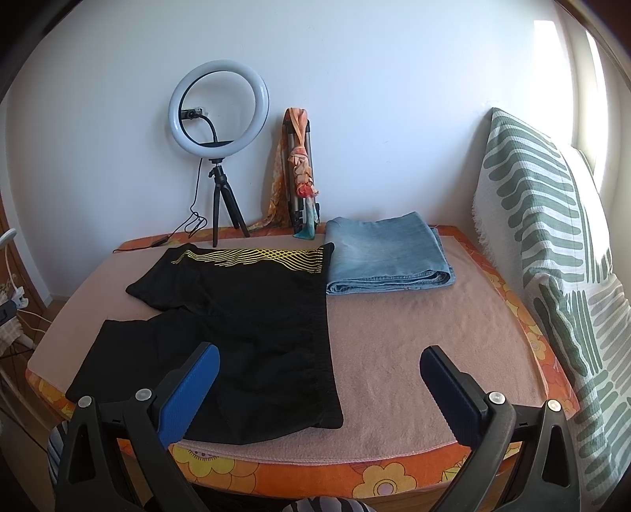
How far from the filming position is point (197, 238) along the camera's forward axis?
0.652m

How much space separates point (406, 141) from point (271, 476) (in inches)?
29.33

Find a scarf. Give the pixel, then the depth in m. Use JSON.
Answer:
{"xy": [302, 169], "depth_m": 0.513}

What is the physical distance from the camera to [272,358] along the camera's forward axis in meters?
0.308

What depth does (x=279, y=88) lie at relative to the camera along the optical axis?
476mm

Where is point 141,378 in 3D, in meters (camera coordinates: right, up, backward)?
(-0.269, -0.160, -0.272)

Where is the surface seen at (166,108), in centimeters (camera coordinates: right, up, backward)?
(-43.3, 47.2, -47.0)

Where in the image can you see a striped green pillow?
(552, 244)

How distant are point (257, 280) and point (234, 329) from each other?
0.433 ft

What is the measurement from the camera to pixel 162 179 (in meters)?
0.602

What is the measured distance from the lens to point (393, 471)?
193 mm

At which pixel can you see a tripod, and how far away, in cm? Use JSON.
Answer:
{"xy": [219, 177], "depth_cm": 53.6}

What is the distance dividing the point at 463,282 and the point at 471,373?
0.756ft

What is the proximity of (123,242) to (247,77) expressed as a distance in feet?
2.510

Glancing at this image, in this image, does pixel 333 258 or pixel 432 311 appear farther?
pixel 333 258

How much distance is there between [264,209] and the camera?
2.234 ft

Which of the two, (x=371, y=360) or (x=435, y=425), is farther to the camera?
(x=371, y=360)

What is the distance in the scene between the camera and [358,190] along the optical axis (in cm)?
64.8

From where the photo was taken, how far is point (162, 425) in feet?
0.175
